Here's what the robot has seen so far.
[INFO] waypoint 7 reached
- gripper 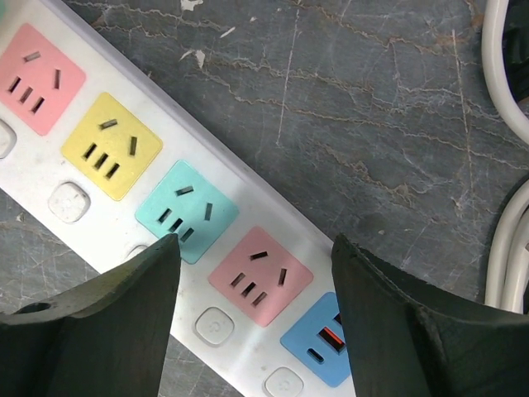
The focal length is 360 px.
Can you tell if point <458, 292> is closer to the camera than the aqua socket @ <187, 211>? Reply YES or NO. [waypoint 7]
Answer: NO.
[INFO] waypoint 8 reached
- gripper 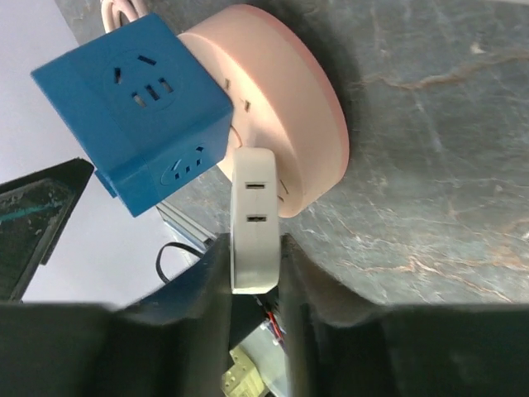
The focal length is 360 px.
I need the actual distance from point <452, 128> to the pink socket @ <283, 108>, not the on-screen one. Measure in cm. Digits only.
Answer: 5.8
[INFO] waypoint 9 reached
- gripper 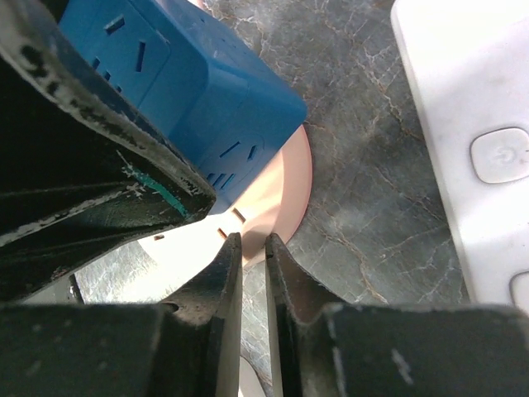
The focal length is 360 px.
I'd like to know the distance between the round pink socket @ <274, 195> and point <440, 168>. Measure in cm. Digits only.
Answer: 6.1
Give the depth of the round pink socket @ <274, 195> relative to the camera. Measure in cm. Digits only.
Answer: 14.4
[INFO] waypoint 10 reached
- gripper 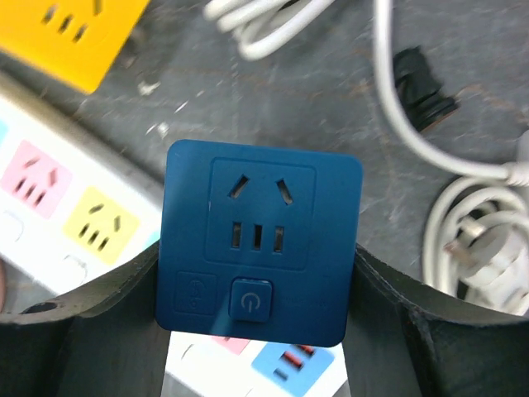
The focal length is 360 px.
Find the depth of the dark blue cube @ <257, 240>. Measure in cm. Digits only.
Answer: 10.6
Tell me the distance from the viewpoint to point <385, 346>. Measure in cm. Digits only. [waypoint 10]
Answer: 8.4
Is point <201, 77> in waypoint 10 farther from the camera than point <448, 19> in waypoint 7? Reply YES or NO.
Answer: YES.
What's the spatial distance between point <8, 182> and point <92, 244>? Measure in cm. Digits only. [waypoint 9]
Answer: 3.2
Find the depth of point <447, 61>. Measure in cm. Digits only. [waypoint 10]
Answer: 19.4
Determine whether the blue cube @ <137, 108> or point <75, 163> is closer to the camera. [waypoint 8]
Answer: blue cube @ <137, 108>
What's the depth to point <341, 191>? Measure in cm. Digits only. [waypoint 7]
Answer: 17.6
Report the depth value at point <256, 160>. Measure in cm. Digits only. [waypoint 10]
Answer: 10.4
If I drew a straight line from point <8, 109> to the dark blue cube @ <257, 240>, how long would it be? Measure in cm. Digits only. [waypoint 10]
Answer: 16.1
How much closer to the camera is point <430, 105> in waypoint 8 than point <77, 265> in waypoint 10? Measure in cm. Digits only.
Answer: 7.0
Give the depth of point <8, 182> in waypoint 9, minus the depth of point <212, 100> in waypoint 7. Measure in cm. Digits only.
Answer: -11.2
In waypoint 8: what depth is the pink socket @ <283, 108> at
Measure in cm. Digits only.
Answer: 12.9
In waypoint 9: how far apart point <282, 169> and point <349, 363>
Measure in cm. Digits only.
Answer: 11.2
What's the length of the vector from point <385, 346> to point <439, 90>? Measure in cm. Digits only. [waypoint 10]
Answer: 15.2
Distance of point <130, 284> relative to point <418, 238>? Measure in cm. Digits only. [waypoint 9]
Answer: 18.0
